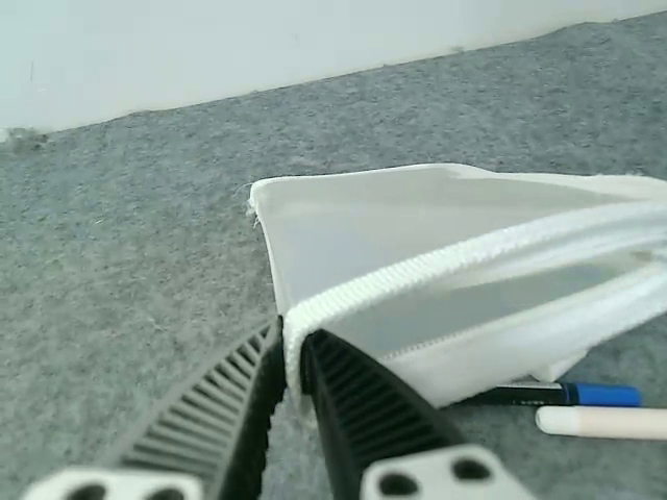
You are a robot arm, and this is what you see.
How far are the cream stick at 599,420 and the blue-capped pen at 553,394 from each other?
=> Approximately 0.7 inches.
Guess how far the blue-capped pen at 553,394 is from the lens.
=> Approximately 7.4 inches.
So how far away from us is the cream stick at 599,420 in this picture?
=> Approximately 7.0 inches.
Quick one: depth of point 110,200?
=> Approximately 12.0 inches.
